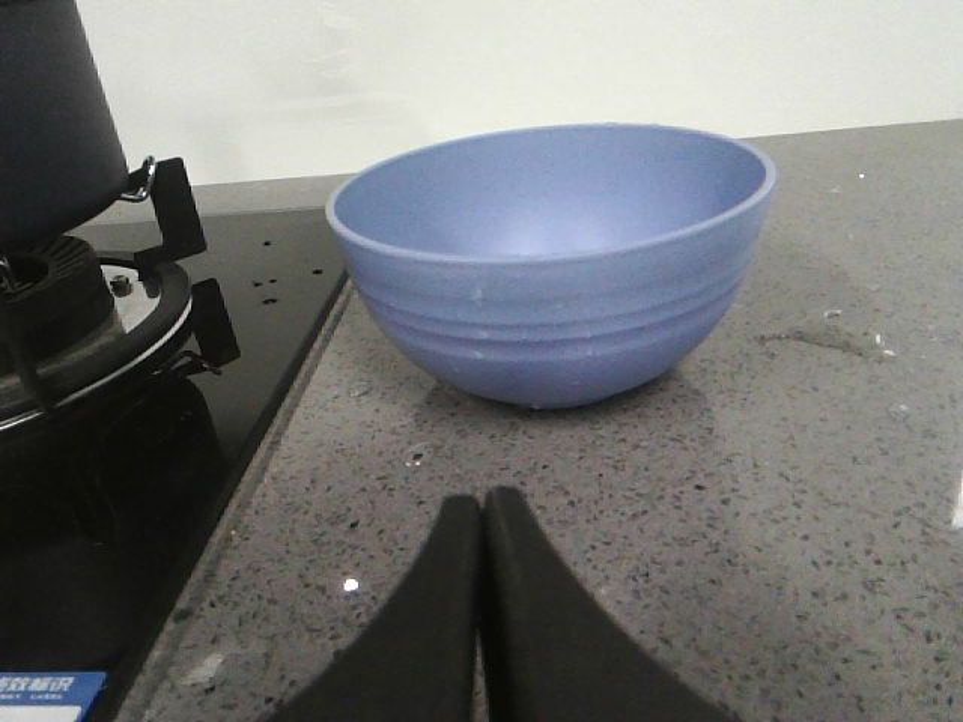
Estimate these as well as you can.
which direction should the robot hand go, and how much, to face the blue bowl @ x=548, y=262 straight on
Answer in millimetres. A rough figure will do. That's 16 mm right and 24 mm up.
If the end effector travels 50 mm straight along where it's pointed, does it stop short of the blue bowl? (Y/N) Y
